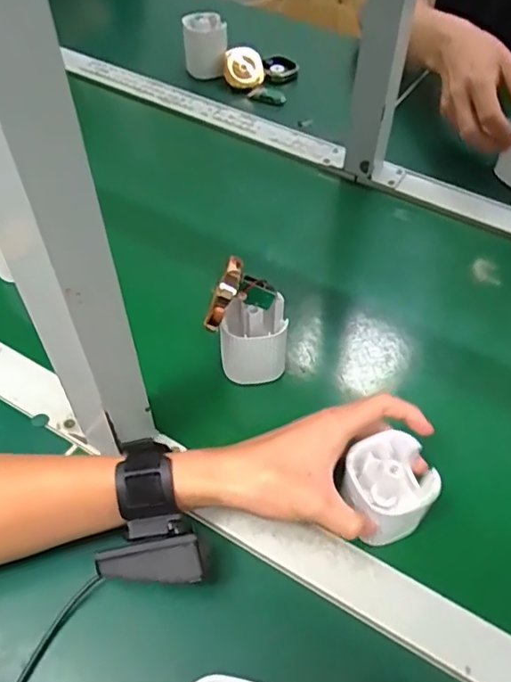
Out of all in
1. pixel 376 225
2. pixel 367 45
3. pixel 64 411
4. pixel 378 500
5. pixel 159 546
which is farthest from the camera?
pixel 376 225

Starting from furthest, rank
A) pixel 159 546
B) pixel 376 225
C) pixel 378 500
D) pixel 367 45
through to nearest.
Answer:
pixel 376 225 → pixel 367 45 → pixel 378 500 → pixel 159 546

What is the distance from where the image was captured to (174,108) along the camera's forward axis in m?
0.800

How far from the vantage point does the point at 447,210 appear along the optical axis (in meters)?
0.654

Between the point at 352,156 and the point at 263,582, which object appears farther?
the point at 352,156

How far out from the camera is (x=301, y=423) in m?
0.369

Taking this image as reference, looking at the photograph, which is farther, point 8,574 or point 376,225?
point 376,225

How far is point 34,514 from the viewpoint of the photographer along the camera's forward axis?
1.136ft

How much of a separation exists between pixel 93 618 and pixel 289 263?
376 millimetres

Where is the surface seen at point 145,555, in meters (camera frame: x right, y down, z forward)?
(-0.068, 0.134, 0.348)

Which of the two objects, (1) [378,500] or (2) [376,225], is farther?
(2) [376,225]

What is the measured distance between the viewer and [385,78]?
1.944 feet

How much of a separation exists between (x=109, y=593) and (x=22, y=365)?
0.720 ft

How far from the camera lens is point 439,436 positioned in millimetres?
622

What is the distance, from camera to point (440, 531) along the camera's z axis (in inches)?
25.33

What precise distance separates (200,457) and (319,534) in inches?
4.42

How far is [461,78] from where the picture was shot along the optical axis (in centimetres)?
62.9

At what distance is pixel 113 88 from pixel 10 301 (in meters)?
0.412

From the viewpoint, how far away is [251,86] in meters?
0.814

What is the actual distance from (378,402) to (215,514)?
0.462 ft

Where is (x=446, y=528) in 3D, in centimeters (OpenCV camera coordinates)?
(22.3, 21.8, 64.0)

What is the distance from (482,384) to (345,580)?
12.24 inches

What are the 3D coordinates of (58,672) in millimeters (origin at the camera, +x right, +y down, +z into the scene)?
(-121, 204, 343)
